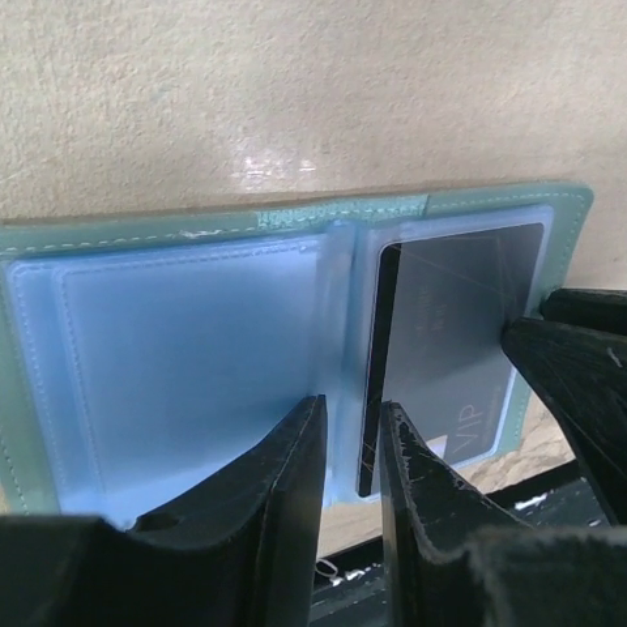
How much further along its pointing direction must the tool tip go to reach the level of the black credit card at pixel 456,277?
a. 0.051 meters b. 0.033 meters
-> b
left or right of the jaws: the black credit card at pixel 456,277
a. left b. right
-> b
